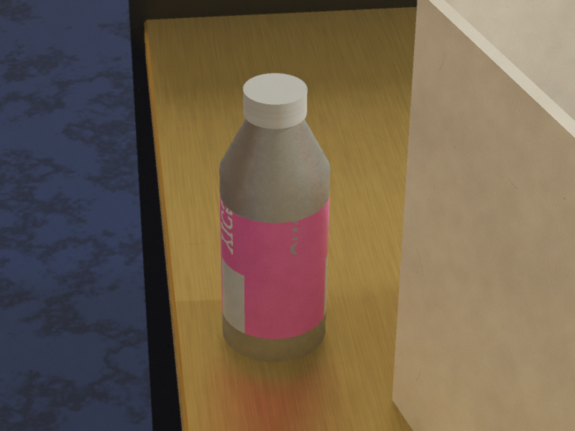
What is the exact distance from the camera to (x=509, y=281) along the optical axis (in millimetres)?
579

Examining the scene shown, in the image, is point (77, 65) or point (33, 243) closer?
point (33, 243)

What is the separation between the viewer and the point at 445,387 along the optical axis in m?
0.661

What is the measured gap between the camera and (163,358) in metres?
1.246

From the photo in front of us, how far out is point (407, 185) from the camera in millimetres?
657

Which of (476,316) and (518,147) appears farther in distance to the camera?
(476,316)

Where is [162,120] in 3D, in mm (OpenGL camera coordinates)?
(-80, 61, -952)

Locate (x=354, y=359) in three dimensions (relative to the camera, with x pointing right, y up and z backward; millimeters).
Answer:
(34, -73, -754)

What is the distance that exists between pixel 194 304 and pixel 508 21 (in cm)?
25.4

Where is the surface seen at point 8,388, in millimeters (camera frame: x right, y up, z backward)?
(-322, -199, -1710)

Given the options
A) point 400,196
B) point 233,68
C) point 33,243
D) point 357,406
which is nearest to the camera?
point 357,406

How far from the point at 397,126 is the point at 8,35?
1.606 meters

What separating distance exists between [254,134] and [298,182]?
3.0 centimetres

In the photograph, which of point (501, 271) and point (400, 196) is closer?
point (501, 271)

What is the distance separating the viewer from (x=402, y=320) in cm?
69.4

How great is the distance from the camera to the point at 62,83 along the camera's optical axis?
2.311m

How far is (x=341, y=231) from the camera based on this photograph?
0.849m

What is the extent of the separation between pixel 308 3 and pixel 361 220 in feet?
0.891

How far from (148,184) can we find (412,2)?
0.247m

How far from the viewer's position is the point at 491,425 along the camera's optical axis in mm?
623

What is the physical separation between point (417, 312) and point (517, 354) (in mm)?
95

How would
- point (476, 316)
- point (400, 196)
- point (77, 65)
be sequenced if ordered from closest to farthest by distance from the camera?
point (476, 316) < point (400, 196) < point (77, 65)

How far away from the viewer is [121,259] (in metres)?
1.923
